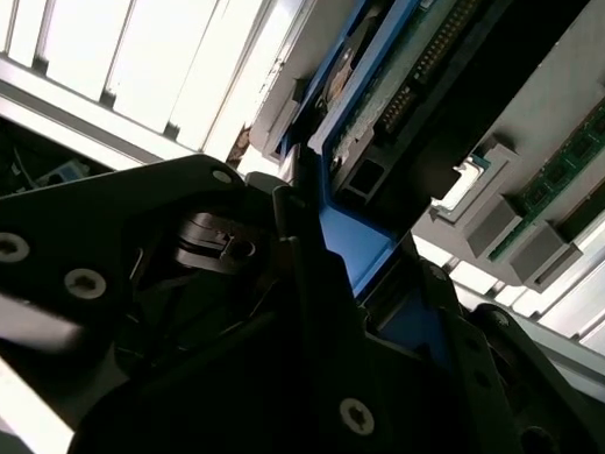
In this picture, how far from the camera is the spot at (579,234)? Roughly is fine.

Roughly 269 mm from the viewpoint.

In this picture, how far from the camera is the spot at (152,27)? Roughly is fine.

Roughly 242 mm from the viewpoint.

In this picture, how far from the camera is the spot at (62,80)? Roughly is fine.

Roughly 258 mm from the viewpoint.

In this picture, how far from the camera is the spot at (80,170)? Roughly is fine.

Roughly 1175 mm from the viewpoint.

